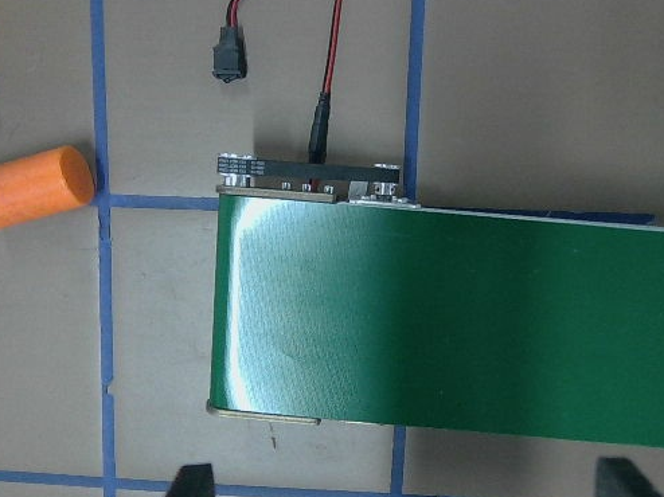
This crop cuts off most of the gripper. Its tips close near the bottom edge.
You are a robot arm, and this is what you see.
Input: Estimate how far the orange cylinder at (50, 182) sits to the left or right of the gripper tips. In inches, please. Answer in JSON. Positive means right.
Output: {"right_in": -9.1}
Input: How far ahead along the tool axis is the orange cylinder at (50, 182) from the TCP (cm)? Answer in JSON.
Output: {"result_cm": 29.4}
